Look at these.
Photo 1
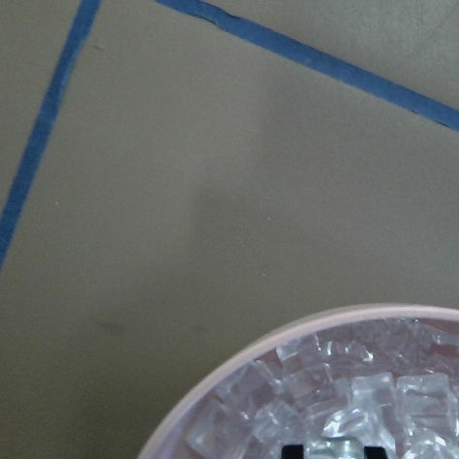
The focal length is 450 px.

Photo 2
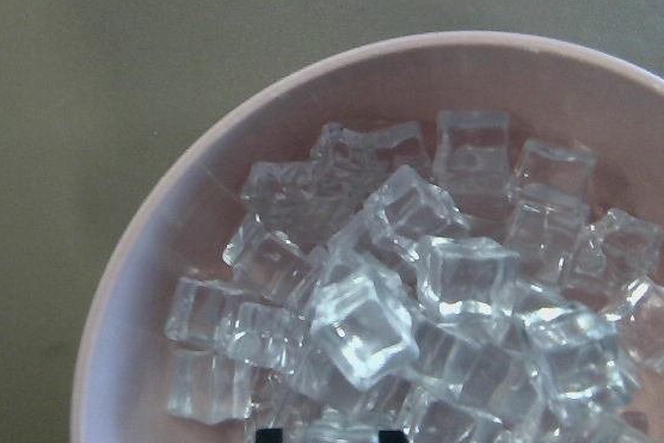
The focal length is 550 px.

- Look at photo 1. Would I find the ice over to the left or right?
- Right
